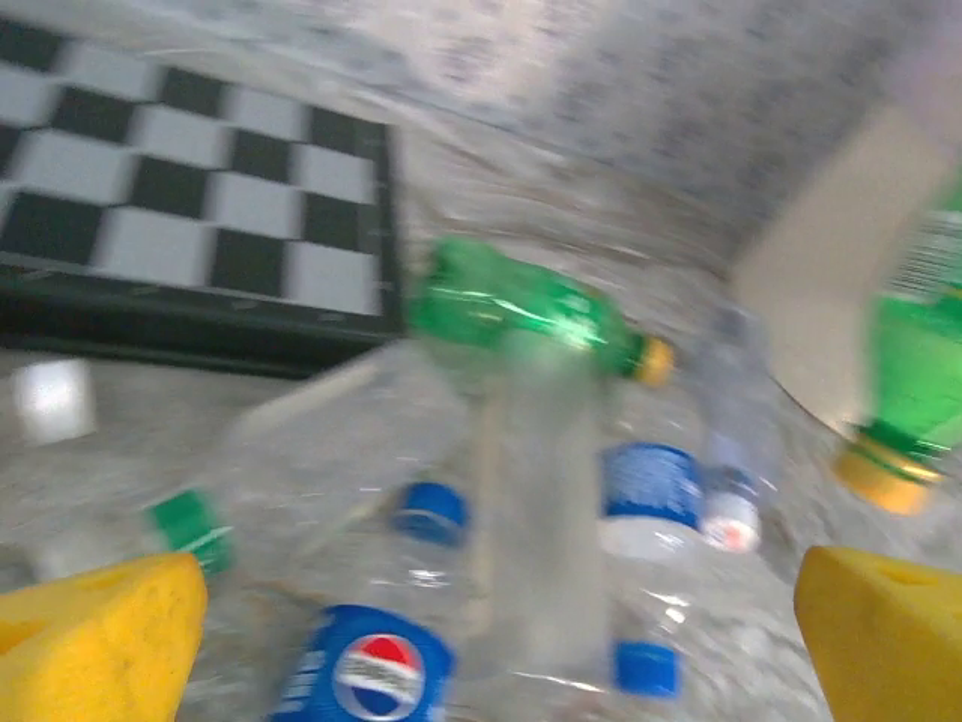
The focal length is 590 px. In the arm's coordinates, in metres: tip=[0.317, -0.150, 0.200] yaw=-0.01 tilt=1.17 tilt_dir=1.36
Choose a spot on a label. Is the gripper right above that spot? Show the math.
Label: pixel (372, 665)
Spot straight below the gripper: (321, 704)
Error right in the image ≈ 0.014 m
Error up in the image ≈ 0.012 m
Image right, in the arm's axes = (cos(yaw), sin(yaw)) = (cos(-0.01), sin(-0.01)) = (1.000, -0.010)
Image up, in the arm's axes = (-sin(yaw), cos(yaw)) = (0.010, 1.000)
Move = error right * image right + error up * image up = 0.014 * (1.000, -0.010) + 0.012 * (0.010, 1.000) = (0.014, 0.012) m
New position = tip + move = (0.317, -0.150) + (0.014, 0.012) = (0.331, -0.138) m
Distance to move = sqrt(0.014^2 + 0.012^2) = 0.018 m
Lined up (within 0.02 m)? 0.018 < 0.02, so yes
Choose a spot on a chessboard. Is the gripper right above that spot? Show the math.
Chessboard: pixel (196, 218)
Spot straight below the gripper: (321, 704)
Error right in the image ≈ -0.097 m
Error up in the image ≈ 0.200 m
Image right, in the arm's axes = (cos(yaw), sin(yaw)) = (cos(-0.01), sin(-0.01)) = (1.000, -0.010)
Image up, in the arm's axes = (-sin(yaw), cos(yaw)) = (0.010, 1.000)
Move = error right * image right + error up * image up = -0.097 * (1.000, -0.010) + 0.200 * (0.010, 1.000) = (-0.095, 0.201) m
New position = tip + move = (0.317, -0.150) + (-0.095, 0.201) = (0.222, 0.051) m
Distance to move = sqrt((-0.095)^2 + 0.201^2) = 0.222 m
Lined up (within 0.02 m)? 0.222 >= 0.02, so no
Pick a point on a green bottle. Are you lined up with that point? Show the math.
Green bottle: pixel (475, 294)
Spot straight below the gripper: (321, 704)
Error right in the image ≈ 0.047 m
Error up in the image ≈ 0.202 m
Image right, in the arm's axes = (cos(yaw), sin(yaw)) = (cos(-0.01), sin(-0.01)) = (1.000, -0.010)
Image up, in the arm's axes = (-sin(yaw), cos(yaw)) = (0.010, 1.000)
Move = error right * image right + error up * image up = 0.047 * (1.000, -0.010) + 0.202 * (0.010, 1.000) = (0.049, 0.202) m
New position = tip + move = (0.317, -0.150) + (0.049, 0.202) = (0.366, 0.052) m
Distance to move = sqrt(0.049^2 + 0.202^2) = 0.208 m
Lined up (within 0.02 m)? 0.208 >= 0.02, so no
